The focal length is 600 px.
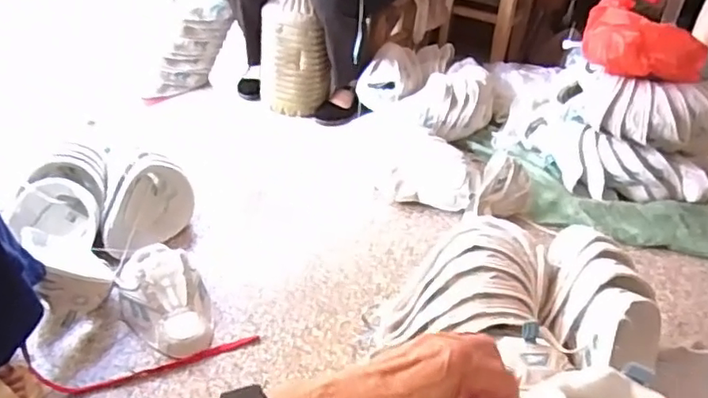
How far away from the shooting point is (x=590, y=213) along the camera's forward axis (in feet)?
4.45

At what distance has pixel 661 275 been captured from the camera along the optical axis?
1263mm

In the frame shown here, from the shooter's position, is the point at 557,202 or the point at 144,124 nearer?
the point at 557,202

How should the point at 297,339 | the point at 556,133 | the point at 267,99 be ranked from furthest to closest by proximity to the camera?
the point at 267,99 > the point at 556,133 > the point at 297,339

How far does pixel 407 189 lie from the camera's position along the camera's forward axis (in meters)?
1.37

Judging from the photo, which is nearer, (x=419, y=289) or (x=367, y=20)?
(x=419, y=289)

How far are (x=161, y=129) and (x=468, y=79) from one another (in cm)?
80.8

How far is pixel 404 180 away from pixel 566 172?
1.405ft

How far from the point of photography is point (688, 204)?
4.716ft

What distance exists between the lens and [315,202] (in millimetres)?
1373

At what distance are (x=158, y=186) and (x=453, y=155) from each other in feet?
2.17

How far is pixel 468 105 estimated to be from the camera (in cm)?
158.8

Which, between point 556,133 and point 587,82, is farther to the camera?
point 556,133

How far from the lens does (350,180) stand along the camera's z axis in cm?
138.5

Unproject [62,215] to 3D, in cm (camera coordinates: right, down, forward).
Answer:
(-58.0, 3.1, 118.5)

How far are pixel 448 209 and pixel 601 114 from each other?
415 mm

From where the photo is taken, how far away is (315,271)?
1190 mm

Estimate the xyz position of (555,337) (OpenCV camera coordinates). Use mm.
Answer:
(269, 184, 812)

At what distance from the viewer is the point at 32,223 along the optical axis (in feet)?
3.74

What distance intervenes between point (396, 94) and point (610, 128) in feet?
1.73

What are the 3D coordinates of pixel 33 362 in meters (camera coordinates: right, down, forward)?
(-0.504, 0.257, 0.944)

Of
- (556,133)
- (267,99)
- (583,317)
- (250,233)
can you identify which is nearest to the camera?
(583,317)

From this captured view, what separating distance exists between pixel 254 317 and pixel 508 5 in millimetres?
1234
